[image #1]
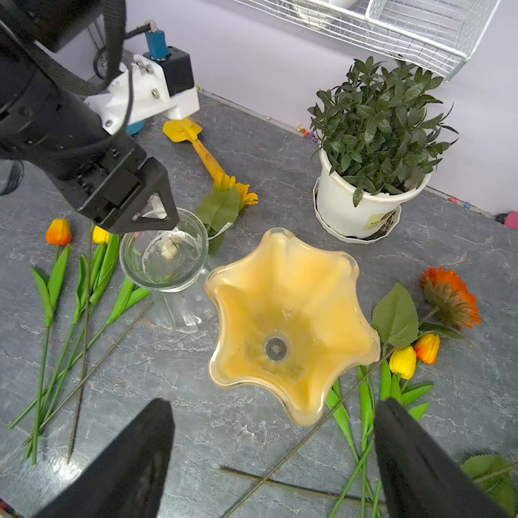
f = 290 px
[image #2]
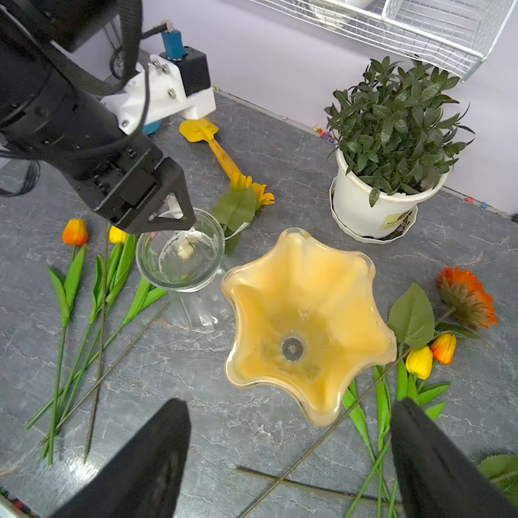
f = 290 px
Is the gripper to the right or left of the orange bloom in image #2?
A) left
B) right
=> A
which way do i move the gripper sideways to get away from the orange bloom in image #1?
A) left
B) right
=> A
